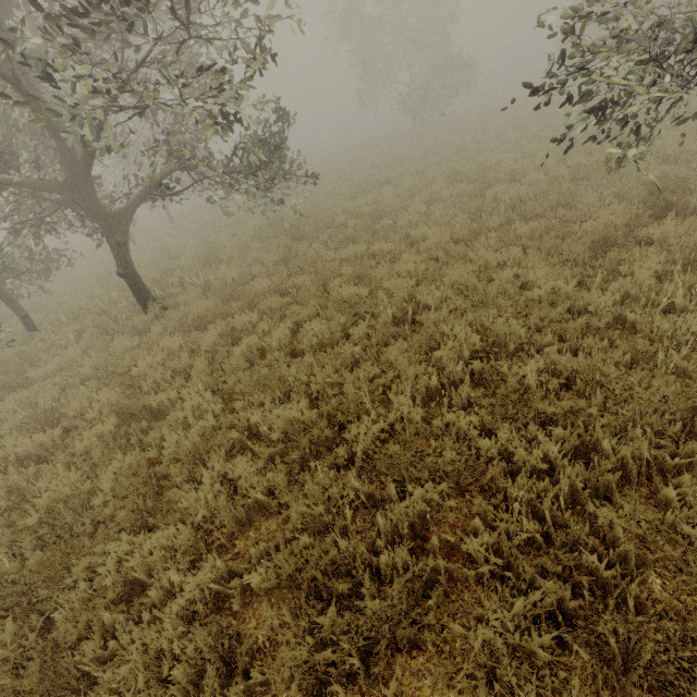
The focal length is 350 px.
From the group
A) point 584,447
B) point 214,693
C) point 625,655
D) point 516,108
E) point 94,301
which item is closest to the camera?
point 625,655

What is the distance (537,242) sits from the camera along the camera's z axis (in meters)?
6.31

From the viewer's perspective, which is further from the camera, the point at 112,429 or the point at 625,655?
the point at 112,429

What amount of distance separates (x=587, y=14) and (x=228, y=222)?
647 inches

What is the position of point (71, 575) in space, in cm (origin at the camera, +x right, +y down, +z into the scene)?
(-277, 227, 348)

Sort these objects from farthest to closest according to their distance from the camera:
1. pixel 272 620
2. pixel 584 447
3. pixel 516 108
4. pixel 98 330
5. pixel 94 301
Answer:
pixel 516 108 > pixel 94 301 > pixel 98 330 > pixel 584 447 > pixel 272 620

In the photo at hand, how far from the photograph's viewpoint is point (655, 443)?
10.0 feet

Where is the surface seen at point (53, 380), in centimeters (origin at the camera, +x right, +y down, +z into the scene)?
(-623, 68, 737)

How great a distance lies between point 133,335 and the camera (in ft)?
28.1

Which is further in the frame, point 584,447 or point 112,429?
point 112,429

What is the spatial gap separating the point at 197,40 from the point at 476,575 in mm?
7363

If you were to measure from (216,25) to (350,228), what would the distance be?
5542 mm

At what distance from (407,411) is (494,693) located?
215 centimetres

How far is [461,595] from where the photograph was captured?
2664 mm

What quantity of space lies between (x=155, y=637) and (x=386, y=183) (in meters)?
16.0

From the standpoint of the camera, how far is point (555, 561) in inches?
88.7

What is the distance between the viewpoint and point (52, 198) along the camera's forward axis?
8438mm

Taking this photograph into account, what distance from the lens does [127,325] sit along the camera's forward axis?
855cm

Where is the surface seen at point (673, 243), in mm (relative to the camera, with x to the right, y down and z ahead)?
(4660, -1507, 4996)

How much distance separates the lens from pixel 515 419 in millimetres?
3680

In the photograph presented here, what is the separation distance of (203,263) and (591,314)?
11.2 meters

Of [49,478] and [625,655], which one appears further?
[49,478]
